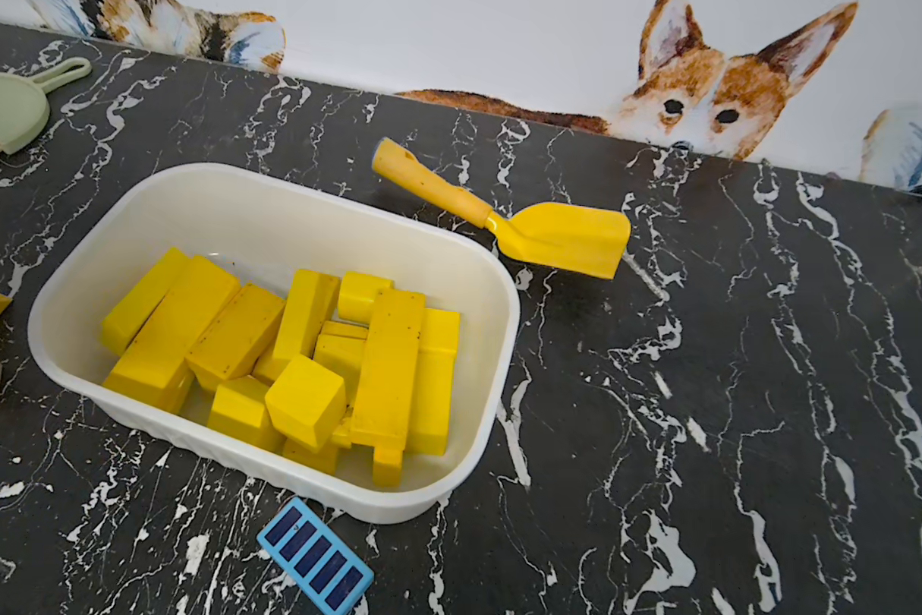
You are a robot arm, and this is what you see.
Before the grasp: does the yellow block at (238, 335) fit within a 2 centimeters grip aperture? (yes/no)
No
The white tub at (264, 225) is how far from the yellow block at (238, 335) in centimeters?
9.3 centimeters
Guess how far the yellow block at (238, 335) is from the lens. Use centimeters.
28.8 centimeters
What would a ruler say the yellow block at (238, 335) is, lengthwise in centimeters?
6.3 centimeters
